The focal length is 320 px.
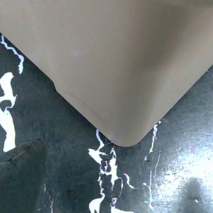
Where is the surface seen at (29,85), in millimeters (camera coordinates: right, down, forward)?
(-46, -12, 199)

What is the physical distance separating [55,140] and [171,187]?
0.232ft

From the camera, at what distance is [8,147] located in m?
0.185

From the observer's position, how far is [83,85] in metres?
0.145

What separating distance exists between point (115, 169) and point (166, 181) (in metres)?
0.030

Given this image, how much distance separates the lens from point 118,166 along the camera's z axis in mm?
180

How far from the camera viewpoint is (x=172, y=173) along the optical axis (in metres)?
0.179

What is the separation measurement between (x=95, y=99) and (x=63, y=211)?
0.219ft

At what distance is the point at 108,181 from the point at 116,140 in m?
0.023

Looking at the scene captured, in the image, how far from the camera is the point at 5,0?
0.144 meters

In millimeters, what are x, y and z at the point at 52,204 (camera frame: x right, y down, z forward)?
(-28, 52, 173)

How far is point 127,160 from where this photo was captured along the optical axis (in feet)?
0.596

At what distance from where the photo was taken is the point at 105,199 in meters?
0.174

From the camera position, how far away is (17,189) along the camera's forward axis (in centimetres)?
12.3

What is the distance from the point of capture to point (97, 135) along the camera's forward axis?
0.617 ft

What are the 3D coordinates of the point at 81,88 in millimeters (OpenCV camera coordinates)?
(-11, -8, 152)

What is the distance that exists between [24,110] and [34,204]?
6.8cm

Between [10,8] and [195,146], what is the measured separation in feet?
0.399
